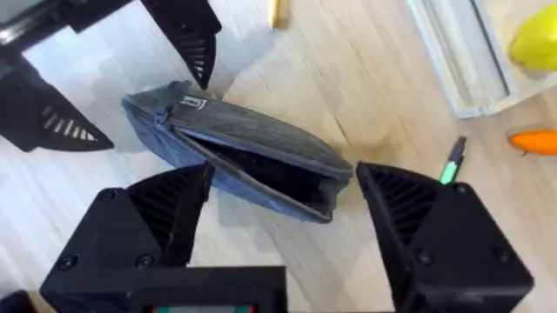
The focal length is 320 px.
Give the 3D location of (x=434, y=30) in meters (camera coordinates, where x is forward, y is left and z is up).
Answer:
(0.368, -0.176, 0.141)

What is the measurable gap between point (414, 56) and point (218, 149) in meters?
0.261

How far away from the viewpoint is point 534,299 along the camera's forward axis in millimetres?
386

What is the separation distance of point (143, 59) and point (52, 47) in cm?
10.5

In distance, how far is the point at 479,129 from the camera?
0.382 m

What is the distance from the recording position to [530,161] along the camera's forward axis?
1.262ft

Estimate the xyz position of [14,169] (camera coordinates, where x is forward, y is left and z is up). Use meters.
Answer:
(0.371, 0.312, -0.021)

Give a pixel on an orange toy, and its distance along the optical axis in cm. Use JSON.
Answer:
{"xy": [535, 142], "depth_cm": 36.4}

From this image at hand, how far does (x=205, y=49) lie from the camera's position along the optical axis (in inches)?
10.94

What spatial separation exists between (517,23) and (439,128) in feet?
0.418

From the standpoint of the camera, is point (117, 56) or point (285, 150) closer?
point (285, 150)

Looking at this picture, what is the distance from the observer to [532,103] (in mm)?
385

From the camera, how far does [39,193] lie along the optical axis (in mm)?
369

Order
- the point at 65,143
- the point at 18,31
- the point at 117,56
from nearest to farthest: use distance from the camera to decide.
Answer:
the point at 18,31
the point at 65,143
the point at 117,56

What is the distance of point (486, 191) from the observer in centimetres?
38.3

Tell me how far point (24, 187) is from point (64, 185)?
0.047m

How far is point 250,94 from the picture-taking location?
37.3 cm

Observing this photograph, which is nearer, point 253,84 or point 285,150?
point 285,150
